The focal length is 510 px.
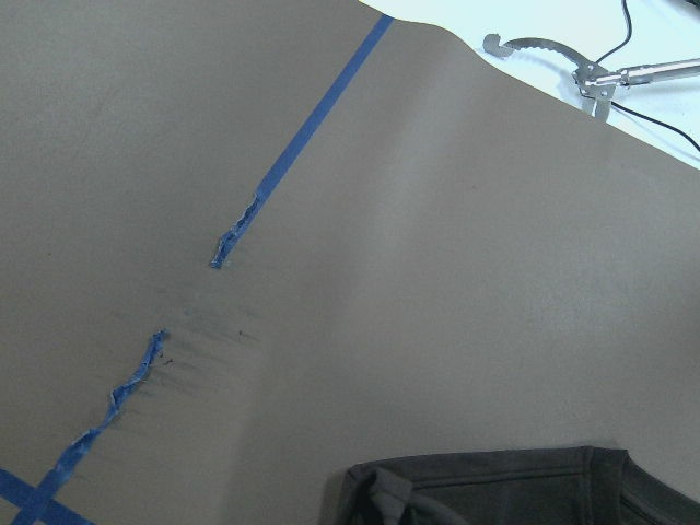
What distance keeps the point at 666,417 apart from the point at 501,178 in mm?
184

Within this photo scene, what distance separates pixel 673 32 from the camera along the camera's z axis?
0.634 m

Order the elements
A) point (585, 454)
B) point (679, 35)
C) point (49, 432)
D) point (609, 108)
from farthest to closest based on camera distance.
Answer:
1. point (679, 35)
2. point (609, 108)
3. point (585, 454)
4. point (49, 432)

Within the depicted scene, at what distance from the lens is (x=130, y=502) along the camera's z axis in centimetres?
24.8

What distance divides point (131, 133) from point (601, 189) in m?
0.330

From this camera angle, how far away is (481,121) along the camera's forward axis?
382 millimetres

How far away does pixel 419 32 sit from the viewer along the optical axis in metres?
0.411

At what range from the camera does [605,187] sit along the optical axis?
1.227ft

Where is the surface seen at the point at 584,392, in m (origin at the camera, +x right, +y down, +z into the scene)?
(0.141, 0.076, 0.305)

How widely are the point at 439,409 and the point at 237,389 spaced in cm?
11.3

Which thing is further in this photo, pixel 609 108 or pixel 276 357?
pixel 609 108

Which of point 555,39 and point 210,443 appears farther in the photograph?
point 555,39

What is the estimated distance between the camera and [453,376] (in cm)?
29.8

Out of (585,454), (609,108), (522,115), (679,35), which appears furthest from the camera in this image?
(679,35)

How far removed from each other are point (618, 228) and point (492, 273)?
0.351ft

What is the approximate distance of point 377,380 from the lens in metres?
0.290

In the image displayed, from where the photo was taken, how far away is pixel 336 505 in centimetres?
26.0

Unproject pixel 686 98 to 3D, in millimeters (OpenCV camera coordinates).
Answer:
(389, -193, 585)

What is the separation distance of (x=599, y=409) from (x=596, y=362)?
2.9 centimetres

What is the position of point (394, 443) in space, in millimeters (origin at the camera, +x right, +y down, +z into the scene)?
(24, 97, 277)

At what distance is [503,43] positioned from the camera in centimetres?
57.1

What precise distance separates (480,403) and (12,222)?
0.960 feet

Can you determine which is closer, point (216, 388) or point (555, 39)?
point (216, 388)
